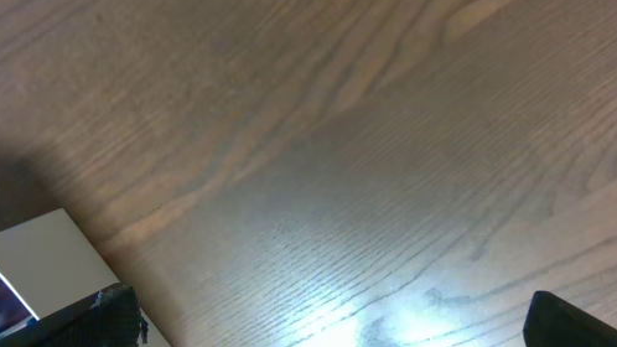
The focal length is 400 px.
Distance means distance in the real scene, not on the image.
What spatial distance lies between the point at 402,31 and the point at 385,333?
0.900 ft

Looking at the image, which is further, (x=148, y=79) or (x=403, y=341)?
(x=403, y=341)

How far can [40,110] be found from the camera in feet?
1.185

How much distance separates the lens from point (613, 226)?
13.60 inches

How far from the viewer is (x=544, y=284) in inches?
14.15

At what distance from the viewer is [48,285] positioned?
31.6cm

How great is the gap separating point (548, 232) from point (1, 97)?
1.635 feet

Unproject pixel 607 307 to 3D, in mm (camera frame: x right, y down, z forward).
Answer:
(280, 126, 359)

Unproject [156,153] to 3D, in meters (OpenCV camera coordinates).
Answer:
(-0.134, -0.018, 0.361)

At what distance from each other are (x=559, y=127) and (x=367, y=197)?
0.175 metres

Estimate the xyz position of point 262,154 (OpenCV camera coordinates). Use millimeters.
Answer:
(-40, -17, 355)

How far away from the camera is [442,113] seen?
33.8 cm

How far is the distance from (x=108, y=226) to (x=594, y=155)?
0.438m

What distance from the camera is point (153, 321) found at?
0.392 m

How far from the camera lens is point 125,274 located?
38.4cm

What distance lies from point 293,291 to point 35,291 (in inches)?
7.95

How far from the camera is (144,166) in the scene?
1.195 ft

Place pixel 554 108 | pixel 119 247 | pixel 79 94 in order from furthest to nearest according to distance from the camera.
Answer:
pixel 119 247 > pixel 79 94 > pixel 554 108

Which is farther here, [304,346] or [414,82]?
[304,346]

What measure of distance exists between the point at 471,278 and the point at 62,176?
1.258 ft

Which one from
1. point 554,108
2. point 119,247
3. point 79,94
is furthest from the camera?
point 119,247

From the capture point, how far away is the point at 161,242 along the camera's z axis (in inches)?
14.81

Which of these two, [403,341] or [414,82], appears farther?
[403,341]
